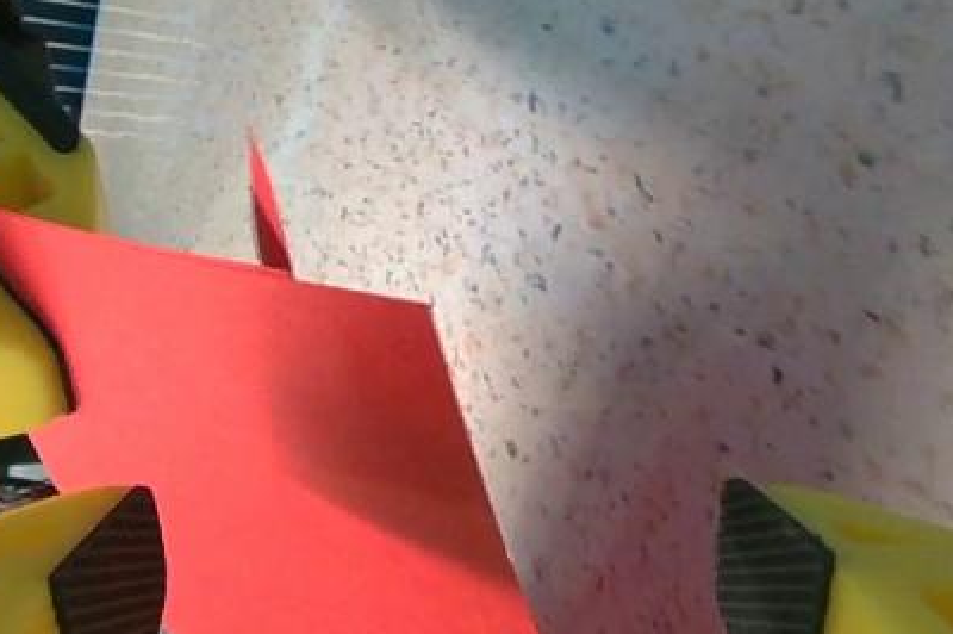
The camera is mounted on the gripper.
Question: Q: lateral offset of the red paper at (346, 604) from the end effector's fingertips. Use mm.
Answer: Left: 12 mm.

Question: Which direction, up or down in its own view, must the hand go to point right at the red paper at (346, 604)?
A. up
B. down
Answer: B. down

Question: Depth to the red paper at (346, 604), please.
A. 245 mm
B. 121 mm
Answer: B. 121 mm

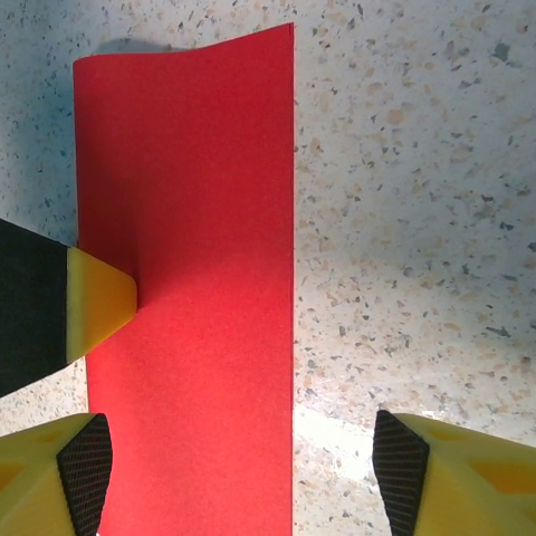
Question: Q: lateral offset of the red paper at (185, 133) from the end effector's fingertips.
A. left: 20 mm
B. right: 20 mm
Answer: A. left: 20 mm

Question: Which direction, up or down in its own view, must the hand go to point right at the red paper at (185, 133)?
A. down
B. up
Answer: B. up

Question: Depth to the red paper at (185, 133), please.
A. 240 mm
B. 158 mm
C. 104 mm
Answer: B. 158 mm

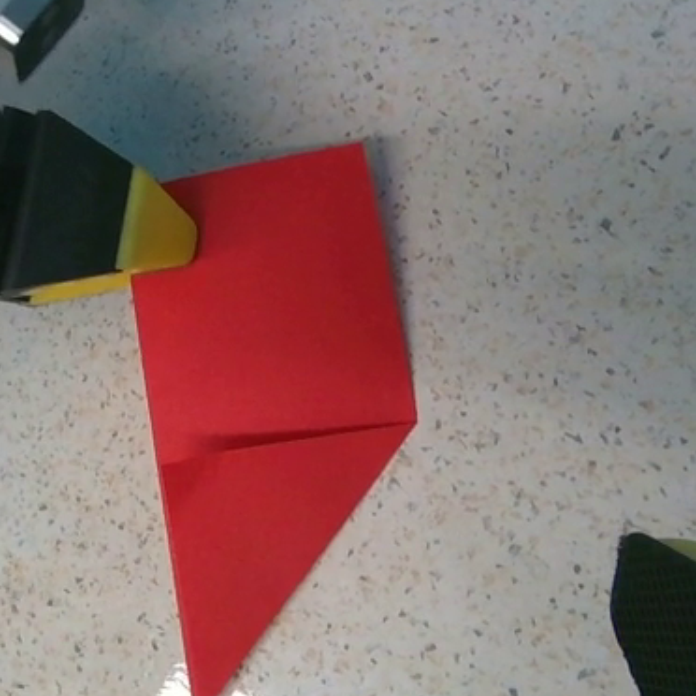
Question: Q: lateral offset of the red paper at (277, 373) from the end effector's fingertips. Use mm.
Answer: Right: 6 mm.

Question: Depth to the red paper at (277, 373), please.
A. 258 mm
B. 390 mm
Answer: A. 258 mm

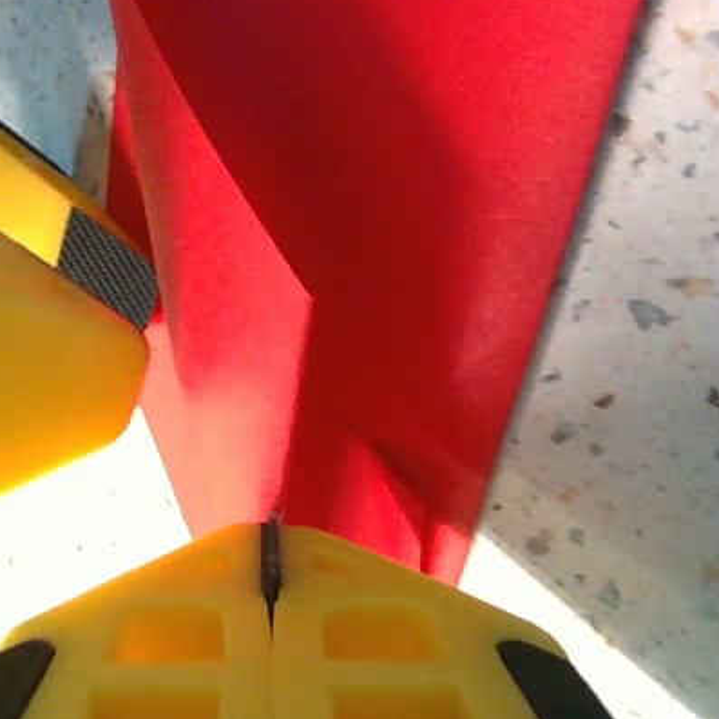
Question: Q: lateral offset of the red sheet at (372, 49) from the end effector's fingertips. Use mm.
Answer: Right: 13 mm.

Question: Depth to the red sheet at (372, 49), please.
A. 96 mm
B. 21 mm
C. 45 mm
D. 10 mm
Answer: A. 96 mm

